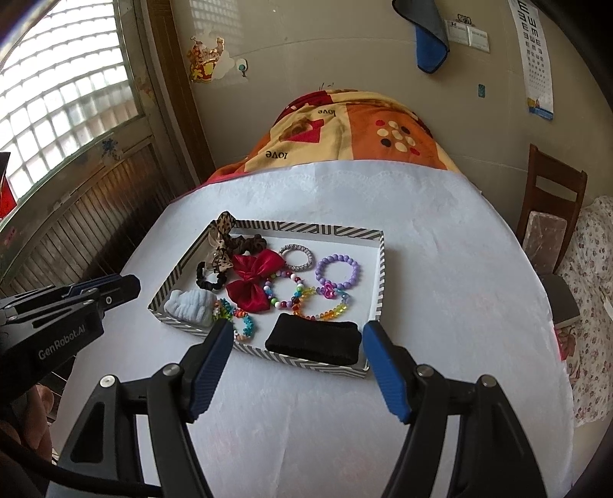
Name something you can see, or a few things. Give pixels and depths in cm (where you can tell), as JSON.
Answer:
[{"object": "striped-rim tray", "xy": [379, 276], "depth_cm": 31.7}, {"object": "purple bead bracelet", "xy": [337, 272]}, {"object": "white cloth", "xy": [441, 238], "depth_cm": 37.4}, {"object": "window", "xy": [58, 77]}, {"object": "black band", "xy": [312, 341]}, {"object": "pale blue scrunchie", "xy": [192, 307], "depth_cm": 30.5}]

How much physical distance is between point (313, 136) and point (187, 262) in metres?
0.414

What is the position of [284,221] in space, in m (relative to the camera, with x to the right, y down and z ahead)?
(-0.022, -0.077, 0.450)

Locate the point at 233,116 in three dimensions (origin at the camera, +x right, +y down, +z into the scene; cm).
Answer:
(-22.7, -52.8, 71.7)

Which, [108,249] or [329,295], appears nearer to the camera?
[329,295]

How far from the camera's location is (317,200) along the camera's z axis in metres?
0.452

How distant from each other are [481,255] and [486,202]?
0.541 feet

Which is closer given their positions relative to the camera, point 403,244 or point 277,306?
point 277,306

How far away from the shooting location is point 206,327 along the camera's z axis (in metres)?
0.314

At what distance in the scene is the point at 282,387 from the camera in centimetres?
24.7

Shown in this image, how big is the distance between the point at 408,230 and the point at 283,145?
14.05 inches

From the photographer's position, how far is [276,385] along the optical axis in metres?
0.250

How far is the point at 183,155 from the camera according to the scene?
73.7cm

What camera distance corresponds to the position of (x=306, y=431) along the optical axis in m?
0.206

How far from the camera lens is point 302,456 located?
186 millimetres

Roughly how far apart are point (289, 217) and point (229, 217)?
115 millimetres

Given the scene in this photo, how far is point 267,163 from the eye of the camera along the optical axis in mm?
533

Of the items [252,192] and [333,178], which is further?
[252,192]
